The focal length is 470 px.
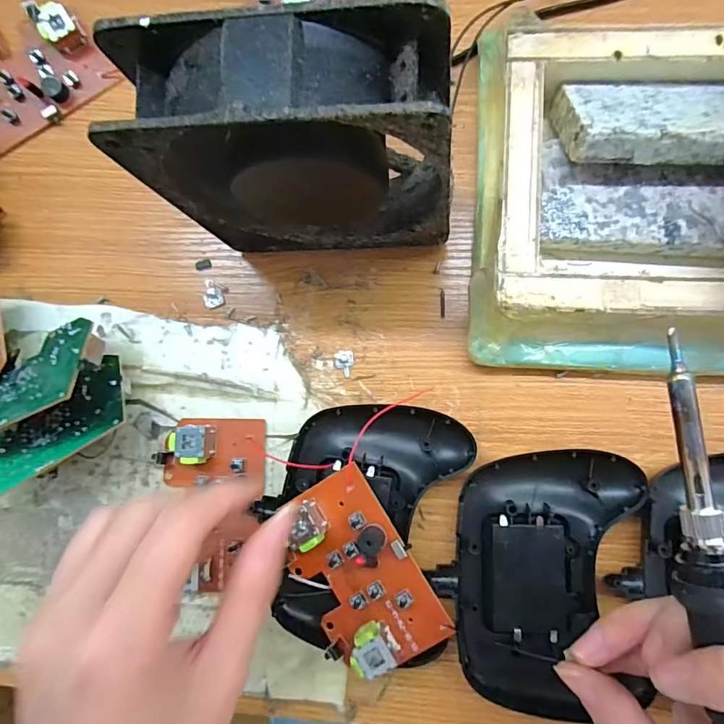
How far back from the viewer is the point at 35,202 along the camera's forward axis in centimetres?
30.2

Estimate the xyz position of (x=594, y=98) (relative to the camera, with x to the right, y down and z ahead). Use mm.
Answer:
(111, -125, 220)

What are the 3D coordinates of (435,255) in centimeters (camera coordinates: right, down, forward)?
(4.1, -5.8, 26.0)

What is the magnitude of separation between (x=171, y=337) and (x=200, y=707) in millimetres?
183

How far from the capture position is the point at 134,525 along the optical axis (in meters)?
0.164

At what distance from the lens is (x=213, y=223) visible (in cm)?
24.1

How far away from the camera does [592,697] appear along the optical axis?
15.7 centimetres

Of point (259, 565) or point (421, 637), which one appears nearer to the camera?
point (259, 565)

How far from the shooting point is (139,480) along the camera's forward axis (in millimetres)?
273

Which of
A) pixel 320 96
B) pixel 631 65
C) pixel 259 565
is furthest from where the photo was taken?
pixel 631 65

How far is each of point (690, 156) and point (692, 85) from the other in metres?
0.045

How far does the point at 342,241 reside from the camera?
0.873ft

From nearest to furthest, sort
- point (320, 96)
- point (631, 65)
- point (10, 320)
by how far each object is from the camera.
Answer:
point (320, 96) < point (631, 65) < point (10, 320)

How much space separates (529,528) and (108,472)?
22.9cm

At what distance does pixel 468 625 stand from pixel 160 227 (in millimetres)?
277

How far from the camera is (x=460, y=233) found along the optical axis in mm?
262

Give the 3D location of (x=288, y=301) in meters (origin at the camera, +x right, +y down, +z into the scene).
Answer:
(-0.040, -0.034, 0.271)

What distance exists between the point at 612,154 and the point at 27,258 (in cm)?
32.4

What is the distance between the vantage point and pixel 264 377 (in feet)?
0.870

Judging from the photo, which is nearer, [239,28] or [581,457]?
[239,28]

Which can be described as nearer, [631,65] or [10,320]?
[631,65]

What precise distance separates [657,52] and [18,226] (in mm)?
356

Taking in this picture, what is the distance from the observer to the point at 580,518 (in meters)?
0.229
